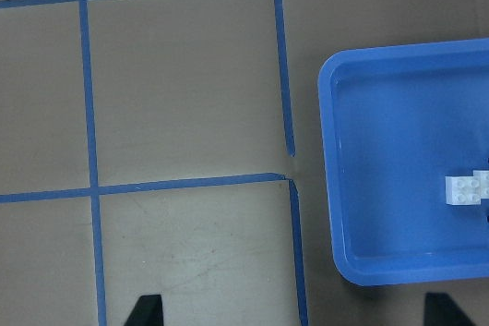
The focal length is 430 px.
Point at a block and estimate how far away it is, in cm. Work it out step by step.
Pixel: (461, 189)
Edges: (463, 176), (463, 204)
Size in pixels = 204 − 176 = 28 px
Real size ≈ 3.1 cm
Depth = focal length × real size / size in pixels = 430 × 3.1 / 28 = 47.6 cm
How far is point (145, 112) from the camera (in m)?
0.525
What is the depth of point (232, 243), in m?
0.515
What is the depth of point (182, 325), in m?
0.513
